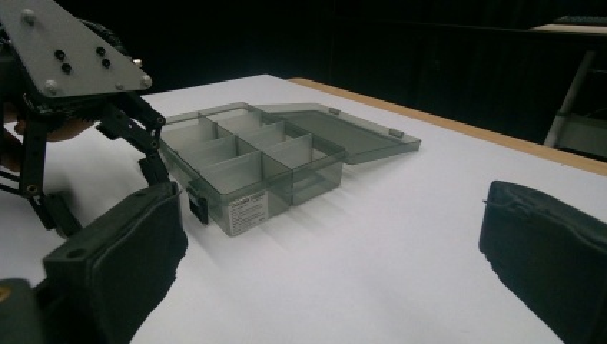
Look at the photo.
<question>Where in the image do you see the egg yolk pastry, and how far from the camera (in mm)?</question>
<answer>Not in view.</answer>
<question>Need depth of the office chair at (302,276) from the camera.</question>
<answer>No office chair in view.</answer>
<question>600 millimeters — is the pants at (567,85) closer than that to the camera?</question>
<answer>Not in this picture.</answer>
